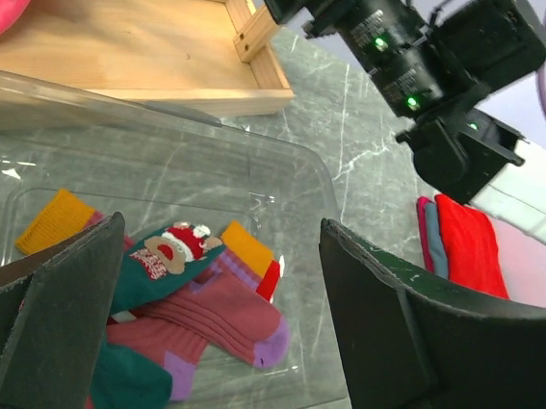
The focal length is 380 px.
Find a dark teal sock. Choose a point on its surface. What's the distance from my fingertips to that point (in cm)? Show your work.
Where the fingertips would meet: at (221, 225), depth: about 14.9 cm
Dark teal sock: at (166, 260), depth: about 37.2 cm
Ahead = object depth - fingertip depth = 37.2 - 14.9 = 22.3 cm
Right of the fingertips: about -6.4 cm
Down from the fingertips: about 6.1 cm
Total distance = sqrt(ahead^2 + right^2 + down^2) = sqrt(22.3^2 + (-6.4)^2 + 6.1^2) = 24.0 cm
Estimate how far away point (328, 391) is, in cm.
48.1
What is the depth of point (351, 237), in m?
0.12
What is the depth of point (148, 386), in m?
0.31
